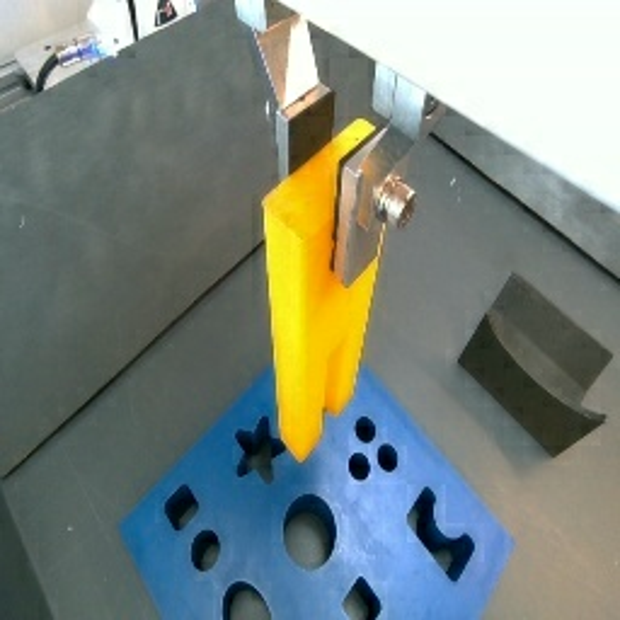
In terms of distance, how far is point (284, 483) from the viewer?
31.8cm

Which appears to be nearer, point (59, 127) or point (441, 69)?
point (441, 69)

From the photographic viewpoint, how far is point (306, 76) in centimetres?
12.8

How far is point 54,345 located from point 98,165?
133 millimetres

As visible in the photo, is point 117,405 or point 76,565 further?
point 117,405

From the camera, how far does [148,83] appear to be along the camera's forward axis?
36.1cm

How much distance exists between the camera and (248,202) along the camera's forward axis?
46.7 cm

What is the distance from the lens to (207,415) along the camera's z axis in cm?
39.2

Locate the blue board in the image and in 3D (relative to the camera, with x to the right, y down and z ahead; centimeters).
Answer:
(243, 546), at (-4.7, 13.8, 29.6)

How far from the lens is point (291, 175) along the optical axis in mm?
135

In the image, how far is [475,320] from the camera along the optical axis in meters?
0.46

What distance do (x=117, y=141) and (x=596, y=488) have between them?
53.3 centimetres

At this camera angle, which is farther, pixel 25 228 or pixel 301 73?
pixel 25 228

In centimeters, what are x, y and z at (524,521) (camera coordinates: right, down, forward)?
(21.2, 15.1, 36.0)

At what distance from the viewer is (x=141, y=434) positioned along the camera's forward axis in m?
0.38

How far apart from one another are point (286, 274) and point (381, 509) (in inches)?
8.98

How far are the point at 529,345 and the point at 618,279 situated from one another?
0.17 metres

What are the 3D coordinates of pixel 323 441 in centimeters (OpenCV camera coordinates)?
(1.8, 8.5, 33.4)
